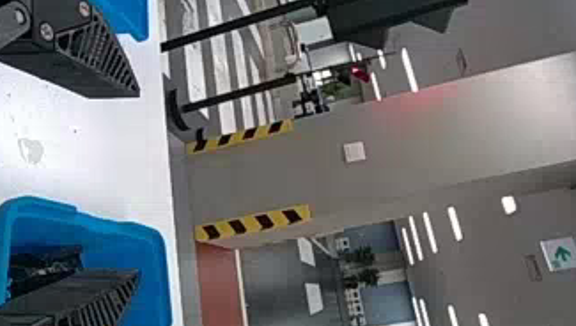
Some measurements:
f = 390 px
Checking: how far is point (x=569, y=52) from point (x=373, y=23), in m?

approx. 1.538 meters

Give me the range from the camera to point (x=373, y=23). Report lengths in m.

approx. 2.080 meters

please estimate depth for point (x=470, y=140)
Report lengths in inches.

approx. 94.8 inches

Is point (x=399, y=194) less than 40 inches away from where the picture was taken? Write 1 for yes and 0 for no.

0

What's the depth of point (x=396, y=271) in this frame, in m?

approx. 10.059 meters

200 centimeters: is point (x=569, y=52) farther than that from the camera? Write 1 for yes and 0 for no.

1

